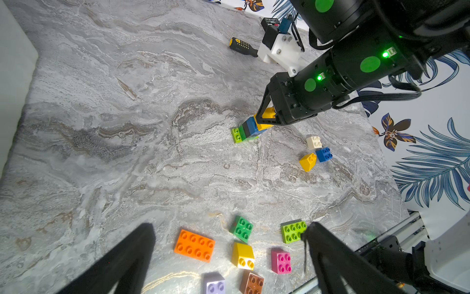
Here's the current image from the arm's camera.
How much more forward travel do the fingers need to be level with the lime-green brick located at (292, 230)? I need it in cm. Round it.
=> About 17 cm, forward only.
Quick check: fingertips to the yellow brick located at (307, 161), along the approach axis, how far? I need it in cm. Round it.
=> Approx. 29 cm.
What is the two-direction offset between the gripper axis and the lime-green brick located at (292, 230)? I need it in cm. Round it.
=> It's 13 cm to the right and 24 cm down.
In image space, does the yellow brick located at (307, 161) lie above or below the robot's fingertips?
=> In the photo, the yellow brick located at (307, 161) is above the robot's fingertips.
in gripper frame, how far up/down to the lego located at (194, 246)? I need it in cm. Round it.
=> For the arm to point straight at the lego located at (194, 246), its up/down shift in the tool frame is 19 cm down.
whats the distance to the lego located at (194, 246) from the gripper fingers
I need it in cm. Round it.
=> It measures 22 cm.
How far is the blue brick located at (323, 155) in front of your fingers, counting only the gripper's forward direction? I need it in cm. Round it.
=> That'd be 32 cm.
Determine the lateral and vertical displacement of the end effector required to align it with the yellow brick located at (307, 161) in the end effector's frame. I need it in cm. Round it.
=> Aligning the claw with the yellow brick located at (307, 161) in the gripper's frame takes 19 cm to the right and 15 cm down.
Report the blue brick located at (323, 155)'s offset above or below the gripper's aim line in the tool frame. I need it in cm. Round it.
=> The up/down offset of the blue brick located at (323, 155) from the tool axis, in the gripper's frame, is 15 cm down.
